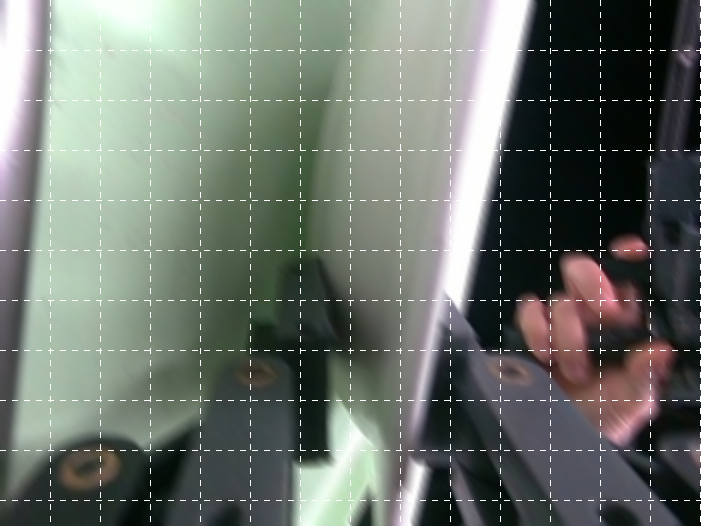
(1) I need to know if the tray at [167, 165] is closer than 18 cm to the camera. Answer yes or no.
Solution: yes
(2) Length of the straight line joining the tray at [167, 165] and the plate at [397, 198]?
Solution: Around 3.9 cm.
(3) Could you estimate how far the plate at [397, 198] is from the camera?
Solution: 7.3 cm from the camera.
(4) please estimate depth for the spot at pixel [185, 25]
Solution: Somewhere near 7.7 cm.
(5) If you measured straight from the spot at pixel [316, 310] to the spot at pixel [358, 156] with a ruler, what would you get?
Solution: That's roughly 2.8 cm.
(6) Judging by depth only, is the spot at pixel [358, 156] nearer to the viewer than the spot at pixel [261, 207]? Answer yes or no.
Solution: yes
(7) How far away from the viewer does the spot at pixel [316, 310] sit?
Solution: Roughly 8.0 cm from the viewpoint.
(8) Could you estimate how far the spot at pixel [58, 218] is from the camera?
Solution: Approximately 5.8 cm.
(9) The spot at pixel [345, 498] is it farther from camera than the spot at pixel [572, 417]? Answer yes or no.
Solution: yes
